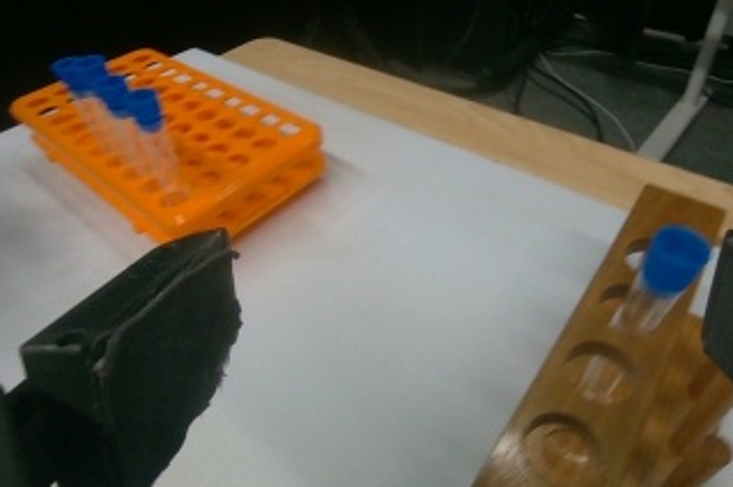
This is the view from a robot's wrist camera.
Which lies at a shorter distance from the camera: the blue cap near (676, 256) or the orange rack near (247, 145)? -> the blue cap
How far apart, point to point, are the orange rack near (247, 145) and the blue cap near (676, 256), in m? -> 0.274 meters
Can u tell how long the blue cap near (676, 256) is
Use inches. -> 0.9 inches
